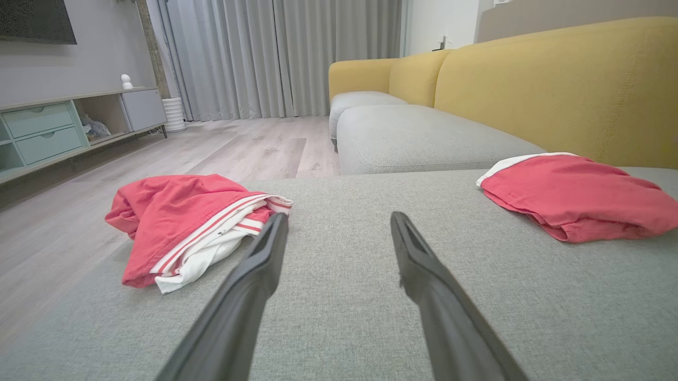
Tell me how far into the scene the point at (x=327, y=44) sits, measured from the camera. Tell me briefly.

The range from the camera to the point at (x=327, y=44) is 3.29 m.

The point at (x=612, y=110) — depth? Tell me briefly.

The camera is separated from the point at (x=612, y=110) by 0.59 m.

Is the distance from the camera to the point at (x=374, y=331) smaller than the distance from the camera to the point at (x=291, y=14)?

yes

